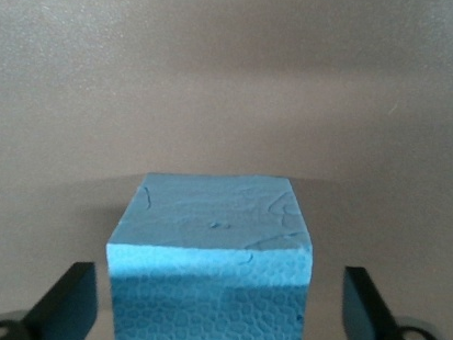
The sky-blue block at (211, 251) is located 0.059 m from the end effector's fingertips.
